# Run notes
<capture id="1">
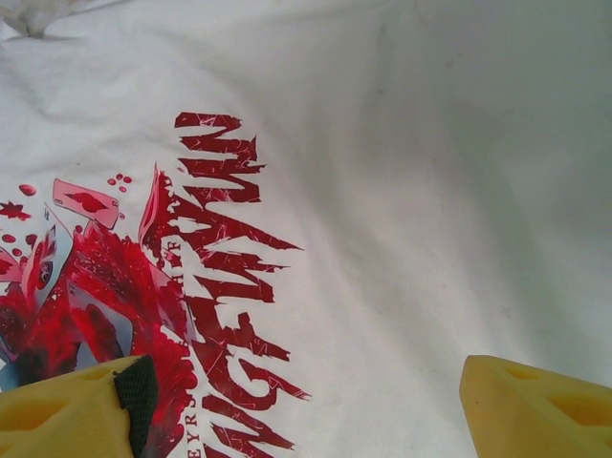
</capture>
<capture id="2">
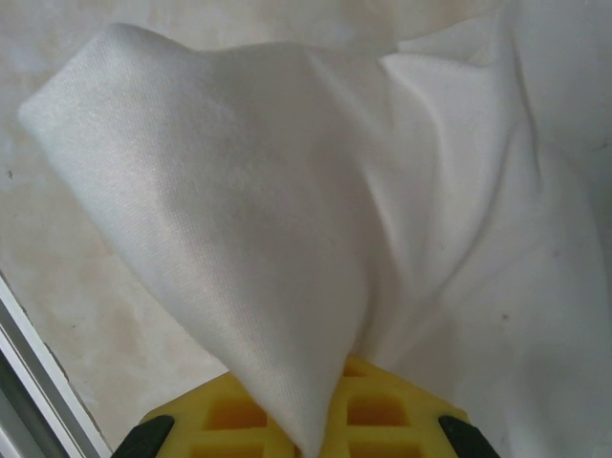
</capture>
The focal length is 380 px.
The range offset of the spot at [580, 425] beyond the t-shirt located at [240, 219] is 10.6 centimeters.
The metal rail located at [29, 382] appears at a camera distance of 18.2 centimeters.
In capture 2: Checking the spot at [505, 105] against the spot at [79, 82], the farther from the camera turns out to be the spot at [505, 105].
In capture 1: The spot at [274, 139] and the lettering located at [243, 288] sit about 7.9 centimeters from each other.
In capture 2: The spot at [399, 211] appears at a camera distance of 14.7 centimeters.
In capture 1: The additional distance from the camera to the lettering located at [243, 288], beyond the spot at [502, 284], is 5.1 centimeters.
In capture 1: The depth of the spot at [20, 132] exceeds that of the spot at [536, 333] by 15.7 centimeters.
